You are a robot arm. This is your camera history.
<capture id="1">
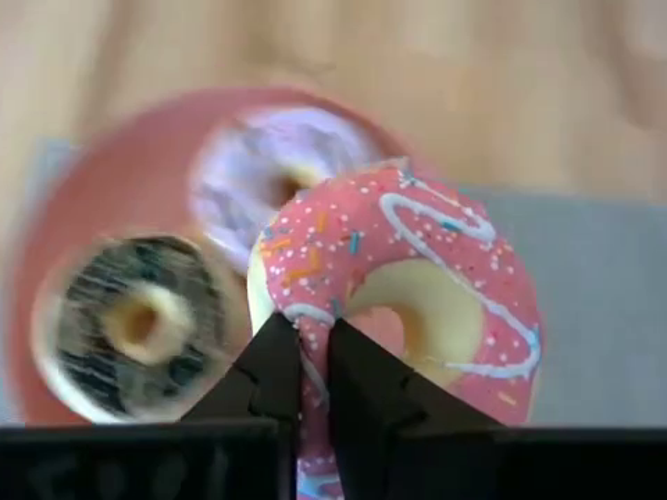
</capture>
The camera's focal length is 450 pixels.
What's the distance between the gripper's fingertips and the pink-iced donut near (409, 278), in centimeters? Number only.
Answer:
2.6
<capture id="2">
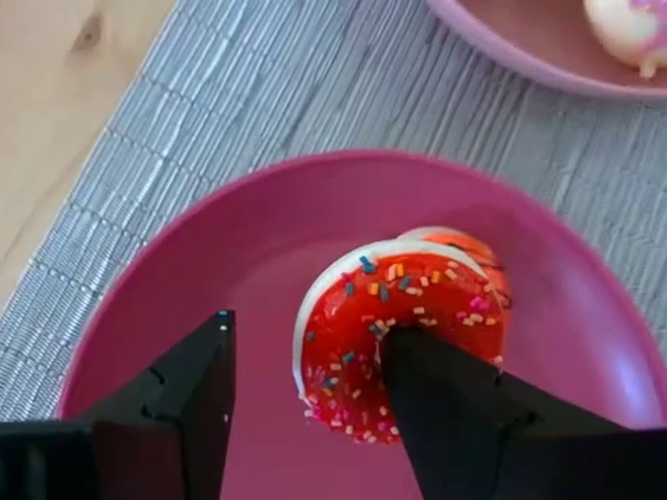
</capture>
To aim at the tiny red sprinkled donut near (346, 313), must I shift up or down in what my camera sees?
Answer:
up
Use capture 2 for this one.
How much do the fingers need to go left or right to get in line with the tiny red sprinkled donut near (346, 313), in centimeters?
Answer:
0.6 right
